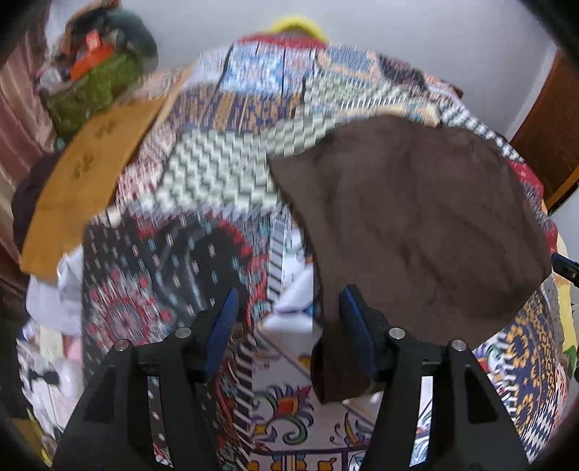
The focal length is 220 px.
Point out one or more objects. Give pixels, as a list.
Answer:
- low table (87, 174)

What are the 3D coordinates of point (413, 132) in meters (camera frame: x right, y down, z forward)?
(0.140, -0.115, 0.206)

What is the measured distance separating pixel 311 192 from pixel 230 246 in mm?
84

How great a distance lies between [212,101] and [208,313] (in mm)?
391

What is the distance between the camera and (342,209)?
0.17 metres

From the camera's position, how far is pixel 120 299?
15.3 centimetres

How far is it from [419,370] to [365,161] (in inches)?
7.01

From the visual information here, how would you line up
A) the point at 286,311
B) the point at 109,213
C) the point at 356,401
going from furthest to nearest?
the point at 109,213 > the point at 286,311 > the point at 356,401

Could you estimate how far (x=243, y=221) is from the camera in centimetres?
19.9

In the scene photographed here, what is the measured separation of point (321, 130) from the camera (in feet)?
0.87

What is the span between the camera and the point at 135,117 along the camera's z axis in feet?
1.28

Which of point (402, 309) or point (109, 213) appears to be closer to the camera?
point (402, 309)

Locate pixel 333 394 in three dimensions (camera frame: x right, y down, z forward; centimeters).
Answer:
(2.6, 9.6, 10.7)

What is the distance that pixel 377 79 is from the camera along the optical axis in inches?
16.61

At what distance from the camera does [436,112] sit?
259mm

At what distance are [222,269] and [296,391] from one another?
0.11 metres

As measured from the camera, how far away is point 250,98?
1.205 ft

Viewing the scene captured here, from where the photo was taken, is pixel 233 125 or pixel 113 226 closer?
pixel 113 226
